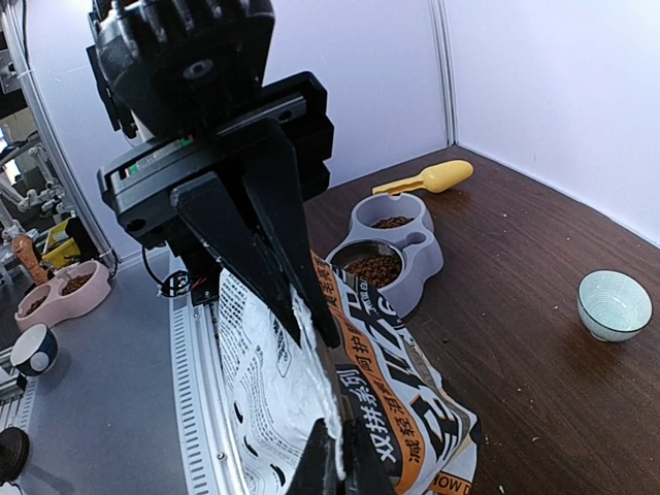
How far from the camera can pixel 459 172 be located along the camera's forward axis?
72.2 cm

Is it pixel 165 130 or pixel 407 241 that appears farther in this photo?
pixel 407 241

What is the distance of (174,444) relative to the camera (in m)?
0.37

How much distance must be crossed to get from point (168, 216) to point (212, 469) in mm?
354

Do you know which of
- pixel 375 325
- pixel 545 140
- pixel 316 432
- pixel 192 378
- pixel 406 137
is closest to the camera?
pixel 316 432

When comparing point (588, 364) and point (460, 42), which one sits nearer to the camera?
point (588, 364)

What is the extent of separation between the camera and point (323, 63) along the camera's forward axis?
2.516 ft

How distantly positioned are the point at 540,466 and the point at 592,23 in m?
0.72

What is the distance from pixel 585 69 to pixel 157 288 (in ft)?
3.20

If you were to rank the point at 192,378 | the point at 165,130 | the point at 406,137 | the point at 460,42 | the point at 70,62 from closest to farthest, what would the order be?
1. the point at 165,130
2. the point at 192,378
3. the point at 70,62
4. the point at 460,42
5. the point at 406,137

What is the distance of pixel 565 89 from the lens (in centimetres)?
57.1

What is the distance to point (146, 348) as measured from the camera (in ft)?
1.71

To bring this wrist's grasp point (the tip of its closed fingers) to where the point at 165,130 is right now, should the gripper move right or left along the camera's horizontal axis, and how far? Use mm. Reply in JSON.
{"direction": "left", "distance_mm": 65}

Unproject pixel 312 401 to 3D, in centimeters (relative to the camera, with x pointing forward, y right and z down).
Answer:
(13.7, -0.9, 6.6)

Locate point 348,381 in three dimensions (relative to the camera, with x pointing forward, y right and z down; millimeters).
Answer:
(137, 5, 56)

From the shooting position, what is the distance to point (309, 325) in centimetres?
11.8

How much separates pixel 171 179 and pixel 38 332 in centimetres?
68.4

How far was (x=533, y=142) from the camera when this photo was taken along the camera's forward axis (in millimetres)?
716

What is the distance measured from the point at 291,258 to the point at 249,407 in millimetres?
128

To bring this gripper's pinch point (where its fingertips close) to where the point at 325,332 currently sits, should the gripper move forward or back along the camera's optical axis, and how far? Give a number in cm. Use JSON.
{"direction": "forward", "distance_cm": 3.2}

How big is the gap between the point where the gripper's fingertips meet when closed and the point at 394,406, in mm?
59

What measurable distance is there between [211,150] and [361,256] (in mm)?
455

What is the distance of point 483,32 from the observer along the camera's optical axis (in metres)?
0.70

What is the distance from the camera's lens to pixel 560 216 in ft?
1.96

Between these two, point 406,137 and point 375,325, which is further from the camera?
point 406,137

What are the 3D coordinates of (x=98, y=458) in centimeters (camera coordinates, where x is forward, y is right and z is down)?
(35.1, -33.4, 30.1)

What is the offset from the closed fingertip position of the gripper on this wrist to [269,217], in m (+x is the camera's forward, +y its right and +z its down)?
(0.031, -0.025, -0.065)
